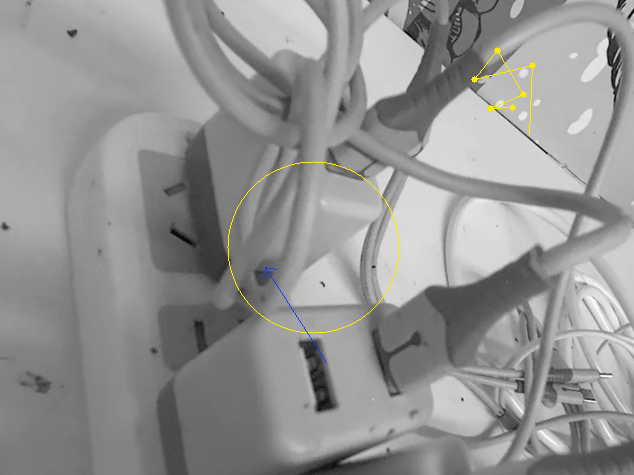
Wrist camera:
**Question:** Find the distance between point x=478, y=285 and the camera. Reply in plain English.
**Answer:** Point x=478, y=285 appears at a camera distance of 0.08 metres.

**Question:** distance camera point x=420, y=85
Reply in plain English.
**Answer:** Point x=420, y=85 is at a depth of 0.11 metres.

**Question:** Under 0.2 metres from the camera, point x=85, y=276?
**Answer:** yes

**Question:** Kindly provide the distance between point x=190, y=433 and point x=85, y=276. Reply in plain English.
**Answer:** A string stretched from point x=190, y=433 to point x=85, y=276 would measure 0.06 metres.

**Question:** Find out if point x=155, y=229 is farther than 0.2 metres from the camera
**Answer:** no

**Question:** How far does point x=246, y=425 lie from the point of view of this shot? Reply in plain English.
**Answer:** The range from the camera to point x=246, y=425 is 0.09 metres.

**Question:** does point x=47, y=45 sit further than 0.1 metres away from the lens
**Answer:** yes

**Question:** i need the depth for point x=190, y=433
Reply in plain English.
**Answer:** In camera coordinates, point x=190, y=433 has a depth of 0.11 metres.

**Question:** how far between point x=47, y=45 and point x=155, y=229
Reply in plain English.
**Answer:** In the real scene, point x=47, y=45 and point x=155, y=229 are separated by 0.08 metres, point to point.

